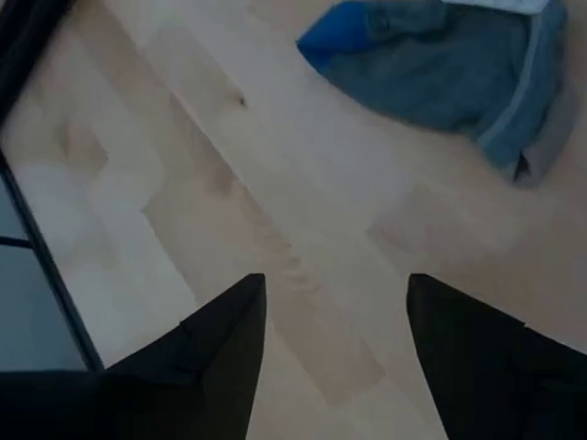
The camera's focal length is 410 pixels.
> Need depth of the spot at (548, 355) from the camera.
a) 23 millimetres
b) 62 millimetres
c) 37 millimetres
b
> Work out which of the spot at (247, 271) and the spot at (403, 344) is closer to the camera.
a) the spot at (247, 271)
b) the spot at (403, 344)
b
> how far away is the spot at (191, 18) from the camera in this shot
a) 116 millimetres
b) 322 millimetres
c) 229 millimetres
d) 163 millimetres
b
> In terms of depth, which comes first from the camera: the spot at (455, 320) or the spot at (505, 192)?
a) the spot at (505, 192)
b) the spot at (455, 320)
b
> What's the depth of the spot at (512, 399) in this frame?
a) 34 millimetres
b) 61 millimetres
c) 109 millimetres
b
